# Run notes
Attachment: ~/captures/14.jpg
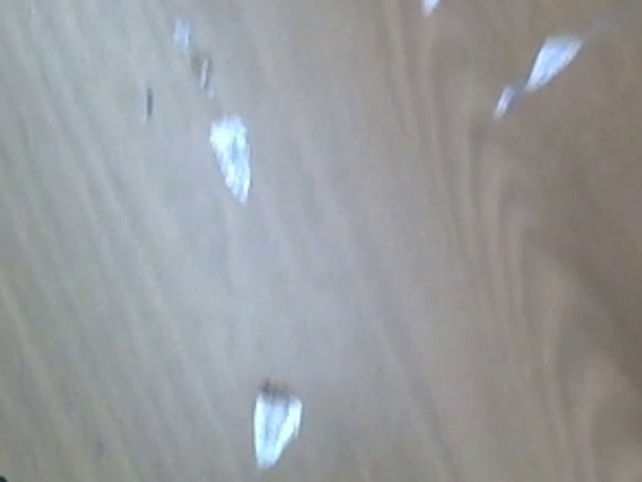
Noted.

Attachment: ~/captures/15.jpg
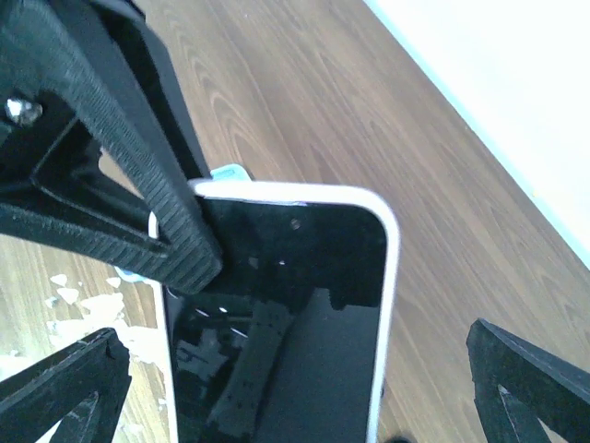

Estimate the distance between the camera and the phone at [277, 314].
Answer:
11.3 cm
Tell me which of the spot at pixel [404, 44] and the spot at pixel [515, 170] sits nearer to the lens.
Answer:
the spot at pixel [515, 170]
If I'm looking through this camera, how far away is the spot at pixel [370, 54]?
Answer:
50.6 cm
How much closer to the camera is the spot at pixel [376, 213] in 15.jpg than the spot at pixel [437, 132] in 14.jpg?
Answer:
9.7 cm
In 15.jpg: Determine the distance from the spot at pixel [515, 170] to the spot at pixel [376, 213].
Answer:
44.3 cm
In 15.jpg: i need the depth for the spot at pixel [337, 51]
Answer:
50.0 cm
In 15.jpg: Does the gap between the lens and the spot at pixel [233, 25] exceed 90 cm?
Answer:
no
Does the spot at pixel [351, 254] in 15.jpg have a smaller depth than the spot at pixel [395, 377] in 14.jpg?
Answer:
yes
